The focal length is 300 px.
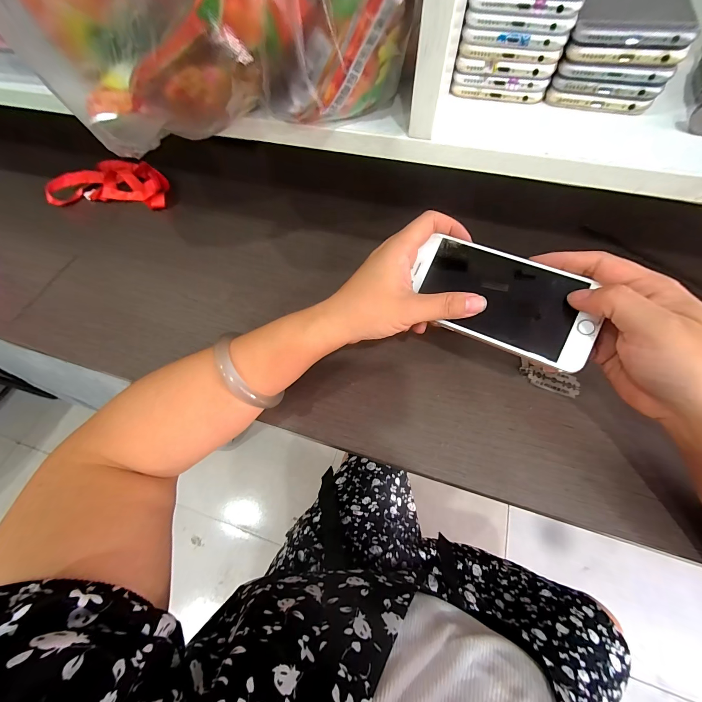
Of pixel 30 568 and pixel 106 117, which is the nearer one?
pixel 30 568

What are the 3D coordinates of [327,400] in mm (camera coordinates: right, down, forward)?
(-21, 44, 264)

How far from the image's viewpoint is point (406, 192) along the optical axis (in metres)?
0.360

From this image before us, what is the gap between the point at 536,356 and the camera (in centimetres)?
20.5

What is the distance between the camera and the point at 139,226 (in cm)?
38.9

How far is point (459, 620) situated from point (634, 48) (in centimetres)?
40.5

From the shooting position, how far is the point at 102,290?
0.345m

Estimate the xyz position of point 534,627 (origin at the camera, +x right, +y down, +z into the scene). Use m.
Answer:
(0.277, 0.418, 0.448)

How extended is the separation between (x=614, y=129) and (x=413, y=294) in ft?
0.589

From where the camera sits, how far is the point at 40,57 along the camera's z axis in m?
0.172

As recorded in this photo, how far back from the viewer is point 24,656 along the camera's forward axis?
0.370 feet

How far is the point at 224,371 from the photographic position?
8.46 inches

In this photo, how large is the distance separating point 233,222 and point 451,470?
0.373 meters

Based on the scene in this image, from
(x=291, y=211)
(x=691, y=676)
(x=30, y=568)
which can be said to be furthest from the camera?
(x=691, y=676)

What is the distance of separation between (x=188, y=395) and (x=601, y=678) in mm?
650

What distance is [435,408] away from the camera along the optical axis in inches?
10.09

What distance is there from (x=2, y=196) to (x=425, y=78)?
68.0 cm

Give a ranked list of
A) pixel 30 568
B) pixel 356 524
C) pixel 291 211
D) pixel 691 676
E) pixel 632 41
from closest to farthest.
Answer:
pixel 30 568 → pixel 632 41 → pixel 291 211 → pixel 356 524 → pixel 691 676

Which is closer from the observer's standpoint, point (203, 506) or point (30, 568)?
point (30, 568)

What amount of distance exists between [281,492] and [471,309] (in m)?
1.023

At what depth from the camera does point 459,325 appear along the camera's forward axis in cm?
22.2

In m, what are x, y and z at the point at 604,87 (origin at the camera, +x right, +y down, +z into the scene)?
(0.167, -0.174, 0.195)

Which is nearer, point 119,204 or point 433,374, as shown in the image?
point 433,374
